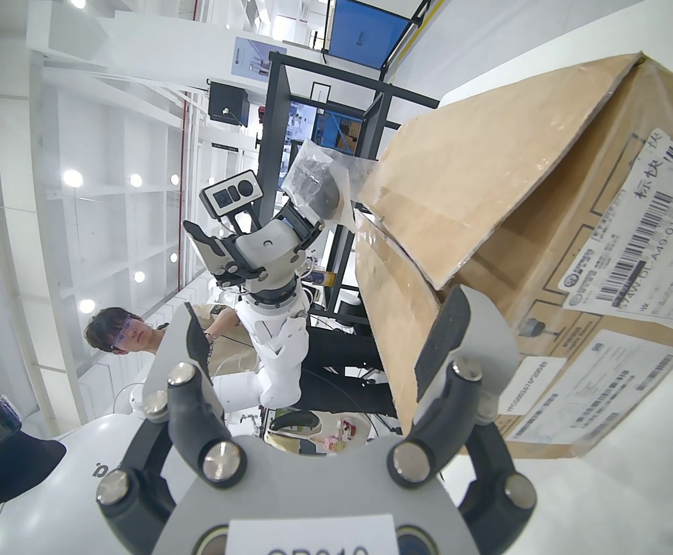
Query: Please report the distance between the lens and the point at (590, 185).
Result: 9.3 centimetres
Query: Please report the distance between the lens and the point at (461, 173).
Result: 14.9 centimetres
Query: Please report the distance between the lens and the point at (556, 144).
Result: 9.4 centimetres
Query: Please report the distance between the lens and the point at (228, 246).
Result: 22.4 centimetres
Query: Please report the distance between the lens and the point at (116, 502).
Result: 5.1 centimetres
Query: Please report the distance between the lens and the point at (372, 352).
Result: 105.4 centimetres
